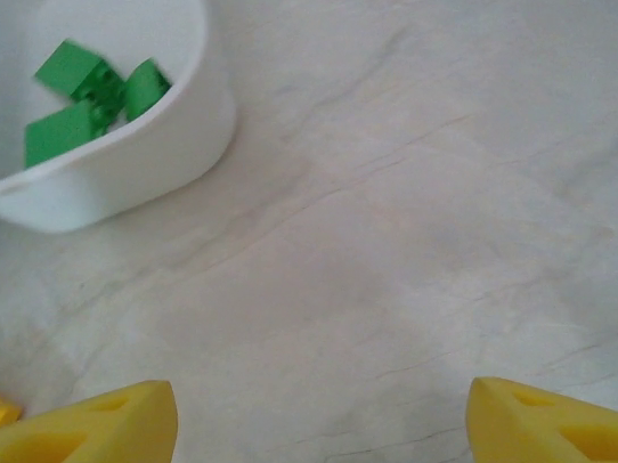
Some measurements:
how far left-right is the green brick near <147, 84> relative to the hand
Answer in a sentence.
Answer:
The sideways correction needed to align the end effector with the green brick near <147, 84> is 91 millimeters to the left.
Report the distance the green brick near <147, 84> lies ahead of the fingertips along the gripper's heading. Answer in a sentence.
Answer:
The approach-axis offset between the TCP and the green brick near <147, 84> is 180 millimeters.
up/down in my cam frame to face the green brick near <147, 84>
Answer in a sentence.
Answer:
In the camera picture, the vertical way to aim at the green brick near <147, 84> is up.
